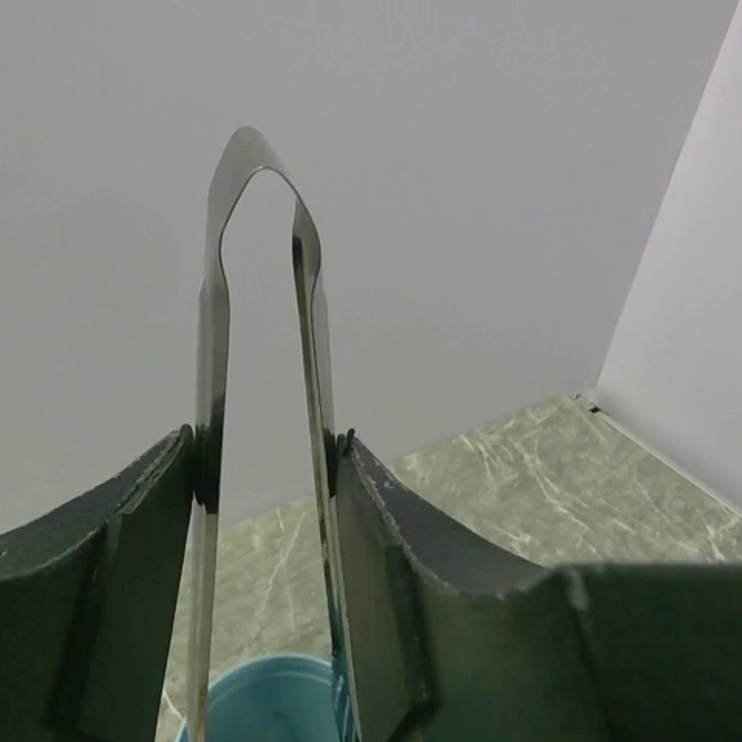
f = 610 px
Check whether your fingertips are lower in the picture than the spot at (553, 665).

no

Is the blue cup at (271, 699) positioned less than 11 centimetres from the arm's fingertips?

no

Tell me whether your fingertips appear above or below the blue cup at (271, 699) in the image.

above

